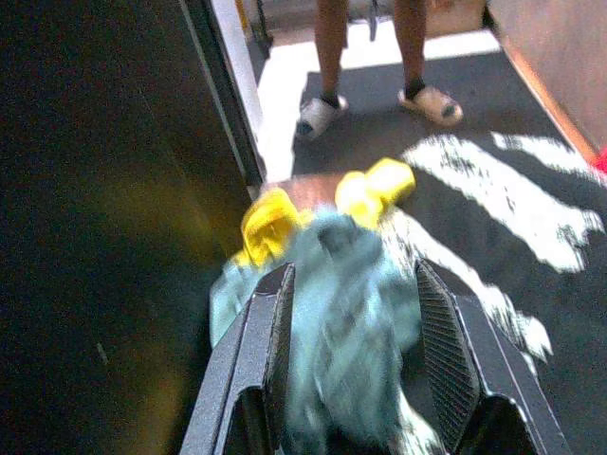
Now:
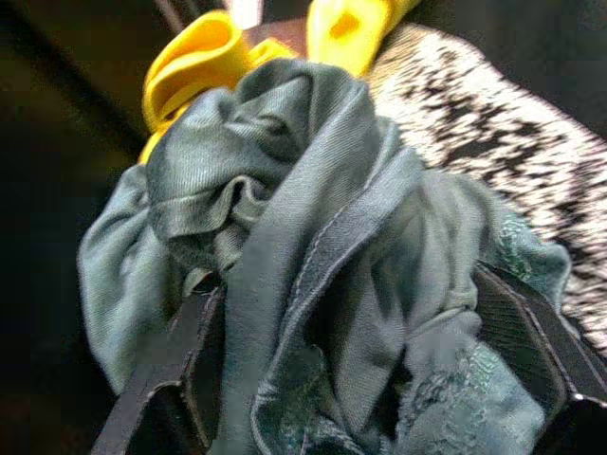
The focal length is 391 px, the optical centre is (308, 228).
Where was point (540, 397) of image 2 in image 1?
on the gripper
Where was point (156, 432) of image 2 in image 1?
on the gripper
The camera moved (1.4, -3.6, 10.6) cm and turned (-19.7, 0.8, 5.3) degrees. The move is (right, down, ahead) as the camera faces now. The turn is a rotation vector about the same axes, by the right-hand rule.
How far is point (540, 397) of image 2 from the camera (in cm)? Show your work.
Same point in image 1: it moves with the camera, so can't triangulate
Depth by eye: about 7.3 cm
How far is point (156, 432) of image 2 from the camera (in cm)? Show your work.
Same point in image 1: it moves with the camera, so can't triangulate
Depth by eye: about 6.6 cm
